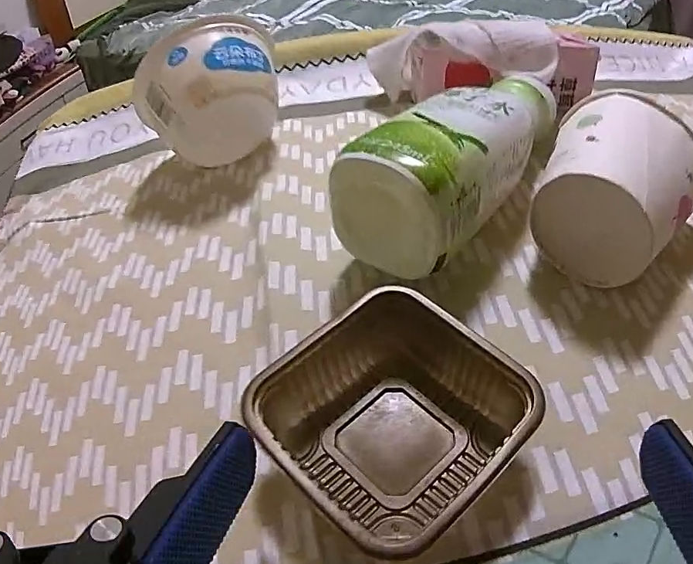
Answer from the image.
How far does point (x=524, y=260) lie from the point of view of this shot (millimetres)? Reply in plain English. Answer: Point (x=524, y=260) appears at a camera distance of 196 millimetres.
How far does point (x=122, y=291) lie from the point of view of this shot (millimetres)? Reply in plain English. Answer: Point (x=122, y=291) appears at a camera distance of 219 millimetres.
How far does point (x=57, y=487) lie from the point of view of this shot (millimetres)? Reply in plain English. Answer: Point (x=57, y=487) appears at a camera distance of 151 millimetres.
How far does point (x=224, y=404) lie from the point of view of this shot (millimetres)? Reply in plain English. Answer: Point (x=224, y=404) appears at a camera distance of 168 millimetres.
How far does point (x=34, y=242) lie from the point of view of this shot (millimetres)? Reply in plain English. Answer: Point (x=34, y=242) appears at a camera distance of 263 millimetres.
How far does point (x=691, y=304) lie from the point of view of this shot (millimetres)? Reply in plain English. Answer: Point (x=691, y=304) appears at a camera distance of 165 millimetres.
